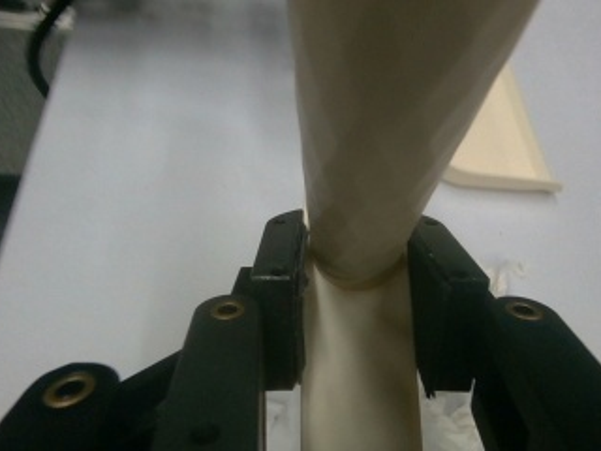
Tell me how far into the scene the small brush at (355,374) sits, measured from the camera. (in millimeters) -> 80 millimeters
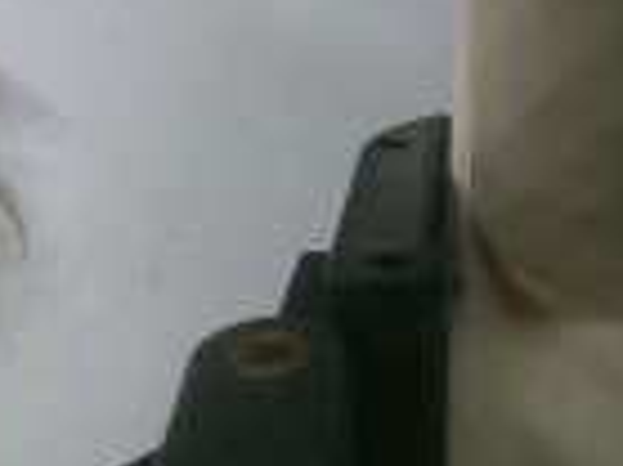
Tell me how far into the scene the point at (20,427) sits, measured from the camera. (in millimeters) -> 183 millimeters
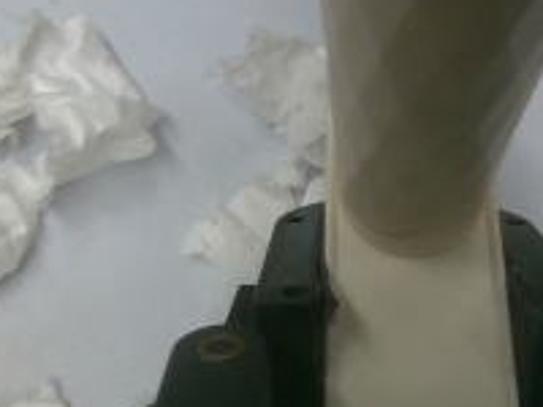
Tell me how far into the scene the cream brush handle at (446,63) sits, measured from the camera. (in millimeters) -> 51 millimeters
